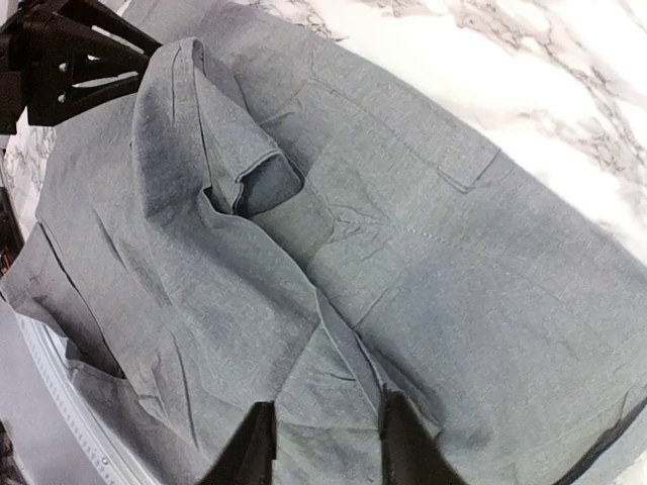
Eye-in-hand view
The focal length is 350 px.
Which is the more distant of pixel (x=339, y=345) and pixel (x=128, y=304)?
pixel (x=128, y=304)

For this photo, is pixel (x=32, y=229) or pixel (x=587, y=86) closer to the camera?
pixel (x=587, y=86)

Find the distance between pixel (x=373, y=376) and the camera. Give it in centimeters.
18.0

